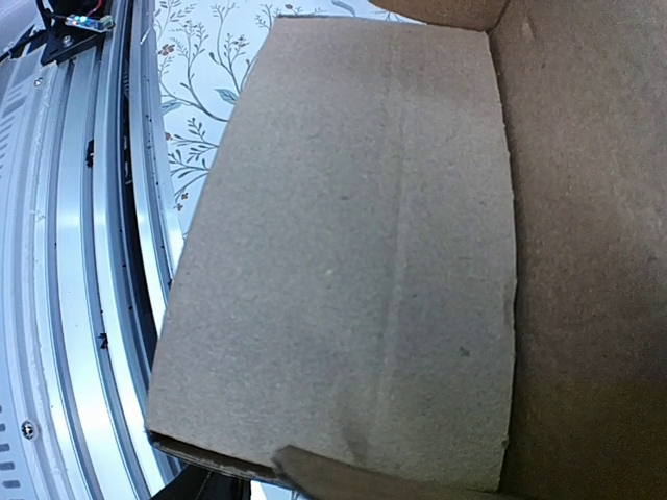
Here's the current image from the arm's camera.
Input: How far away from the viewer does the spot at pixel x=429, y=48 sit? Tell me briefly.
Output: In this image, the depth of the spot at pixel x=429, y=48 is roughly 7 cm.
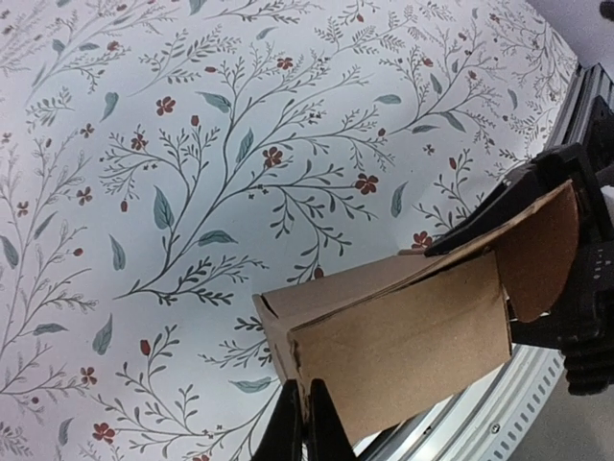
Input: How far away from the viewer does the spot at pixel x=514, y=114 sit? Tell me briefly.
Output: In this image, the depth of the spot at pixel x=514, y=114 is roughly 29 cm.
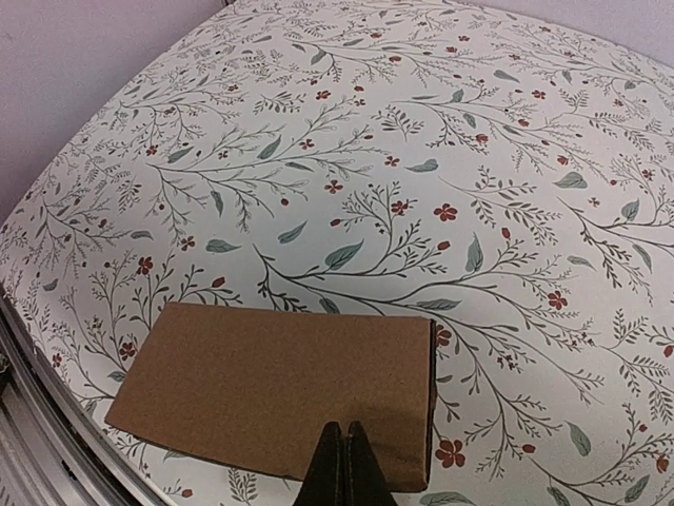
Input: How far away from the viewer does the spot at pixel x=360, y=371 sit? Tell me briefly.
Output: In this image, the depth of the spot at pixel x=360, y=371 is roughly 11 cm.
